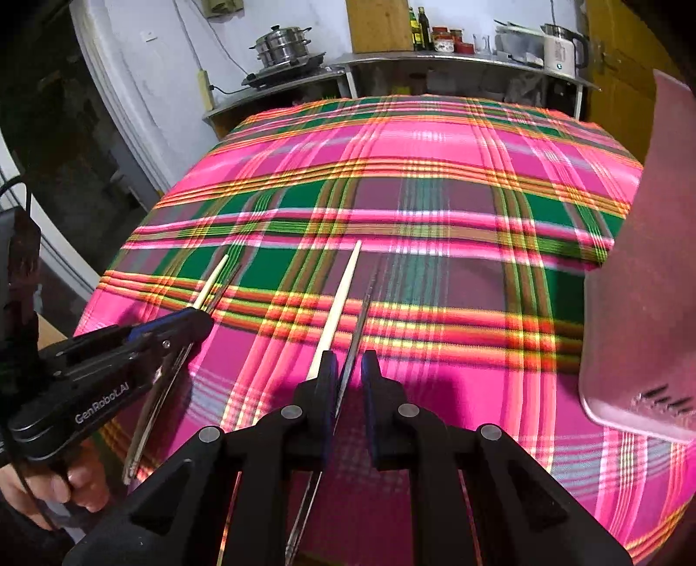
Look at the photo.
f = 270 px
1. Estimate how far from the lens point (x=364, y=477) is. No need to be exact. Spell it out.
nine centimetres
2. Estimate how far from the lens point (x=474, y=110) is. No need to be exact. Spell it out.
twenty-eight centimetres
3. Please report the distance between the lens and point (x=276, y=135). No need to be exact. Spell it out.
thirty-five centimetres
